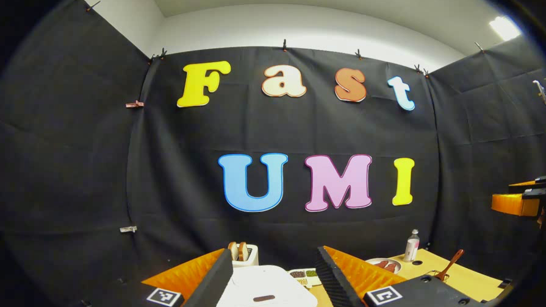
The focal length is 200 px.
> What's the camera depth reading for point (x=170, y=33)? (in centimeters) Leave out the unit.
105.9
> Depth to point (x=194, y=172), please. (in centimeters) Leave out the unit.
91.6
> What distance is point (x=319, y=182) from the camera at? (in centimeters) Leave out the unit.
91.9
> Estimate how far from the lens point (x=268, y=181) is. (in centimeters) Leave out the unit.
91.8
